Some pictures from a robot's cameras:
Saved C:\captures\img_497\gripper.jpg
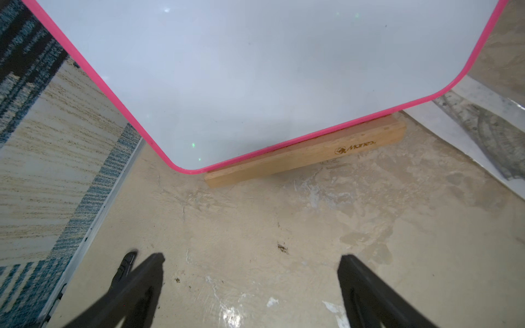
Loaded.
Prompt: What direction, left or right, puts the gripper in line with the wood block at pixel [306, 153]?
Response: right

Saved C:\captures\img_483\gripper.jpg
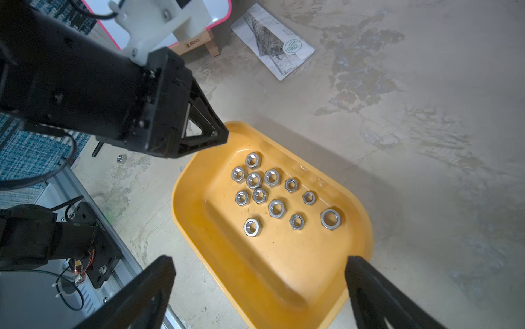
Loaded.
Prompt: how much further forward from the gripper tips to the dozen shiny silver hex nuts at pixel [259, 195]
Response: ~7.0 inches

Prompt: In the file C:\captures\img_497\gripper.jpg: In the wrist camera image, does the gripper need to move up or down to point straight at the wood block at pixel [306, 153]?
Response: up

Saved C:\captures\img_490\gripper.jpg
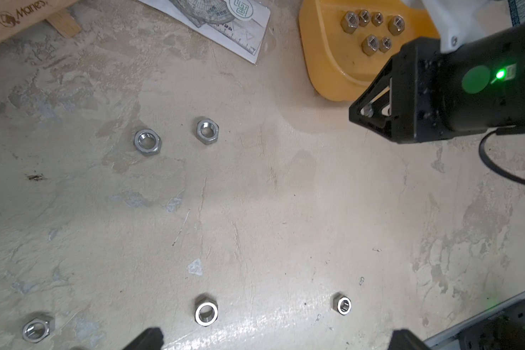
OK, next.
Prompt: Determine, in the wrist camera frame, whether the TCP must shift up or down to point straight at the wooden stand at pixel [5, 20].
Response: up

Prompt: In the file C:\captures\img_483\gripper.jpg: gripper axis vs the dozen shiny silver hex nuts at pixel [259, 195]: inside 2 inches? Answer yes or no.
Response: no

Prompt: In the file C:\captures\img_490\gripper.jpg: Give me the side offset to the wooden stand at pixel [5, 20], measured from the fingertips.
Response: left by 8.2 inches

